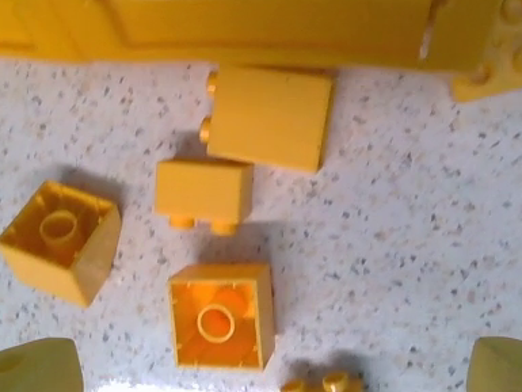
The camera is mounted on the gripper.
**Would the gripper still be short of the flat yellow lego near [507, 40] after advancing 1.9 inches in the direction it points?
(a) No
(b) Yes**
(b)

**Relative to my fingertips, how far to the side is the flat yellow lego near [507, 40]?
(a) right by 2.9 inches
(b) left by 2.9 inches**
(a)

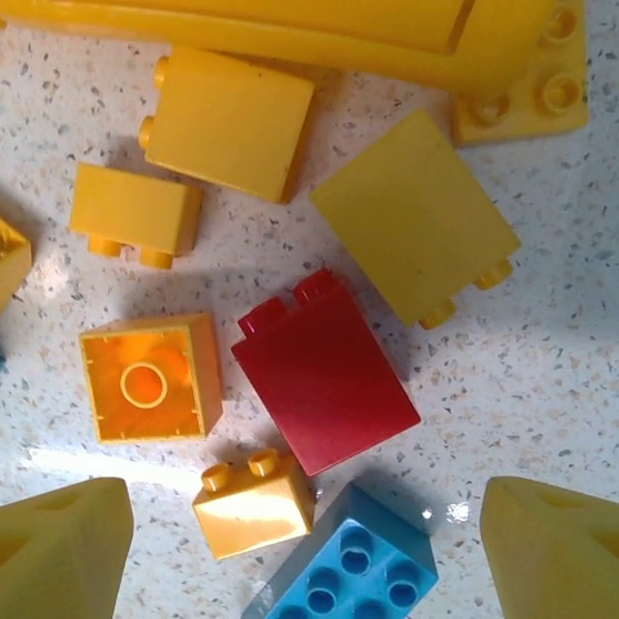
**Would the gripper still be short of the blue brick near [347, 573] after advancing 0.44 inches in the direction it points?
(a) Yes
(b) No**
(a)

**Relative to my fingertips, how far to the side is the blue brick near [347, 573]?**
Right by 0.5 inches

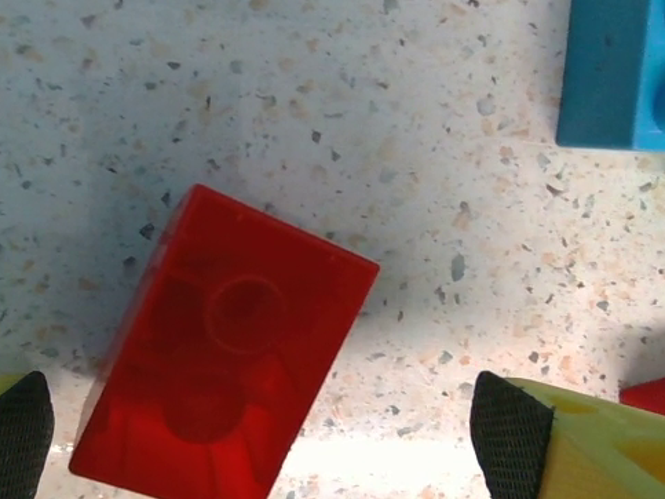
**Would the gripper still be short of the blue brick near [634, 14] after advancing 3 inches in the direction it points?
(a) No
(b) Yes**
(a)

**Relative to my fingertips, how far to the side is the translucent red lego near [225, 353]?**
Left by 0.2 inches

